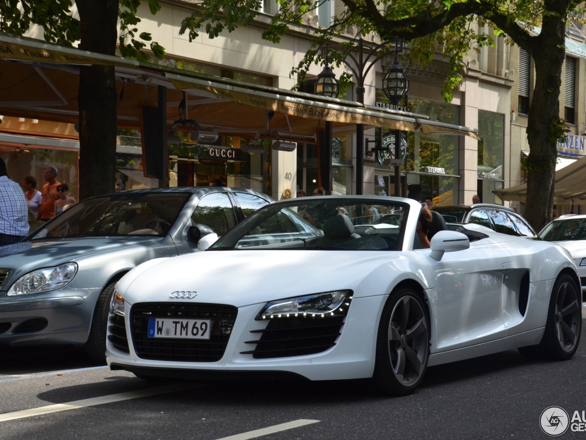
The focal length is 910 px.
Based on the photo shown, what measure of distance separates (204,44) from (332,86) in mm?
5086

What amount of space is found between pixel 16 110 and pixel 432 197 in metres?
20.2

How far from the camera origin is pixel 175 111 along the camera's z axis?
15958mm

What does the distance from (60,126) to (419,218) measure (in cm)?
1367

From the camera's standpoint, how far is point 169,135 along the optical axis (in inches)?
594

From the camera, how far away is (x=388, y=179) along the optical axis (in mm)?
30172

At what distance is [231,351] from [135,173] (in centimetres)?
1593

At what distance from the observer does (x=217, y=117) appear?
641 inches

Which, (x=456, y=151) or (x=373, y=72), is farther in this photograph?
(x=456, y=151)

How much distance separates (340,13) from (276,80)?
3.92m

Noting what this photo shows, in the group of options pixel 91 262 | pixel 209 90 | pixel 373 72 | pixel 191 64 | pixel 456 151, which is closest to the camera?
pixel 91 262

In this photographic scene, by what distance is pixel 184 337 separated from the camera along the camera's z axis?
17.7 ft

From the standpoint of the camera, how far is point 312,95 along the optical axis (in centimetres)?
1313

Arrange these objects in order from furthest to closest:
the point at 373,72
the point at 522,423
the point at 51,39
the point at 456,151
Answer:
1. the point at 456,151
2. the point at 373,72
3. the point at 51,39
4. the point at 522,423

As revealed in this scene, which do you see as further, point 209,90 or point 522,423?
point 209,90

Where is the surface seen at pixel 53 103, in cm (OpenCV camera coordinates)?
(-369, -179, 1390)

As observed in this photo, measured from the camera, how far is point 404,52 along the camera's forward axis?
836 inches

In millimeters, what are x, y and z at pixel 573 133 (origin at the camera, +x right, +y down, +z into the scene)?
(12885, -3982, 41655)

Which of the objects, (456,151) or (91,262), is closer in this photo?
(91,262)

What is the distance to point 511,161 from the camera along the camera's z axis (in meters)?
36.6

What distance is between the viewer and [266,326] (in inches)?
207

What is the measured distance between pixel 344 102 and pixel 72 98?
4.23 m

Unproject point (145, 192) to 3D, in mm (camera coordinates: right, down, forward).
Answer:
(-1477, -277, 9041)
